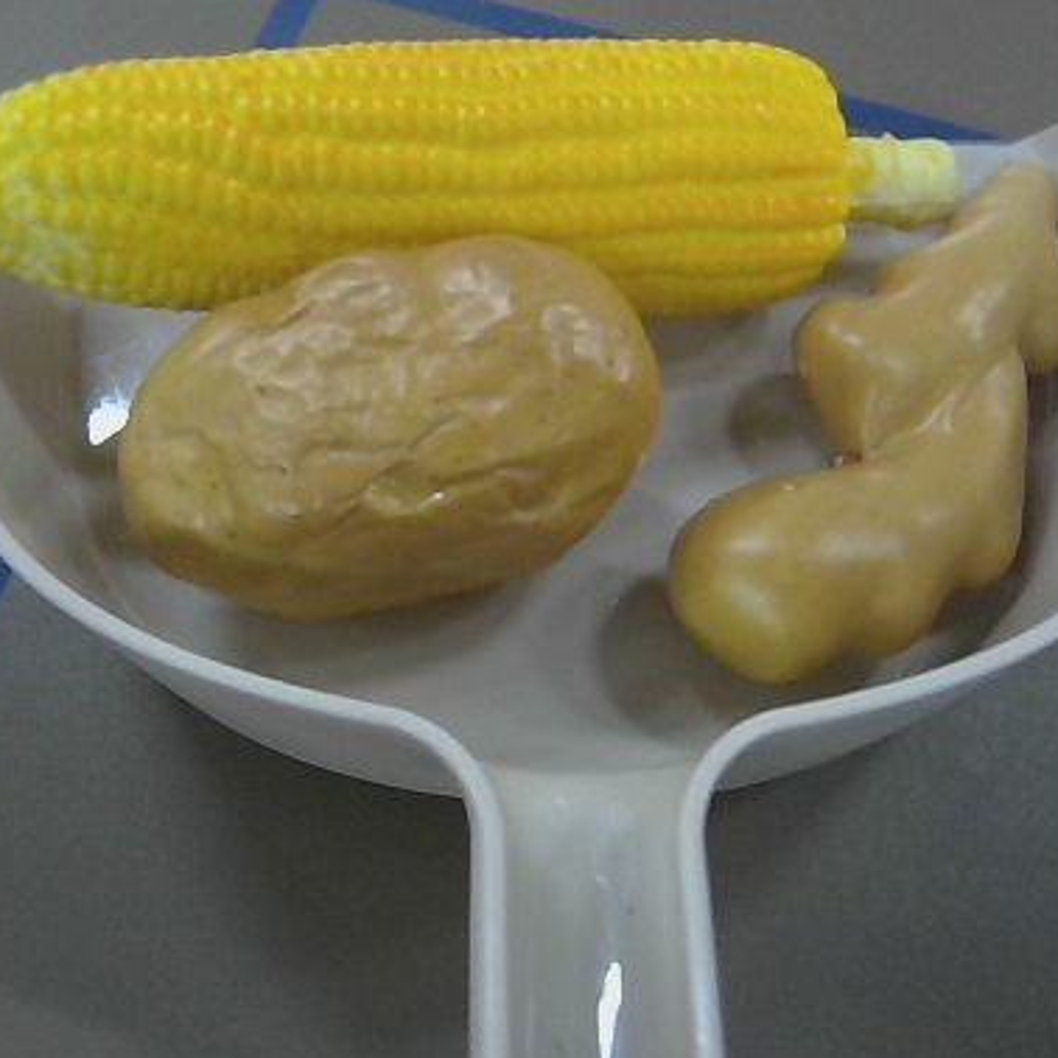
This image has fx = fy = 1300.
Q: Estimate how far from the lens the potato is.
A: 19.8 centimetres
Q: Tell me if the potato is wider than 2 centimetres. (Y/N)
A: Y
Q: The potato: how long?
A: 8.7 centimetres
